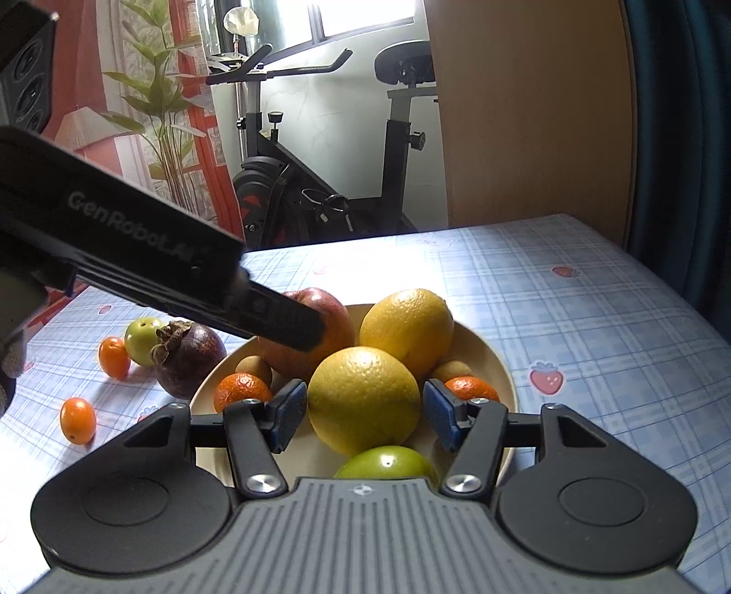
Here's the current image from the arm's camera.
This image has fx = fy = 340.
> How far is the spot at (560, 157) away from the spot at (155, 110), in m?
1.10 m
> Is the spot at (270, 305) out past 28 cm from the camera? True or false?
false
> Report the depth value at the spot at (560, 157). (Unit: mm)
416 mm
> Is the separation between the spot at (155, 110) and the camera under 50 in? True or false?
true
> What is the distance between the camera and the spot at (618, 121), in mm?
333 mm
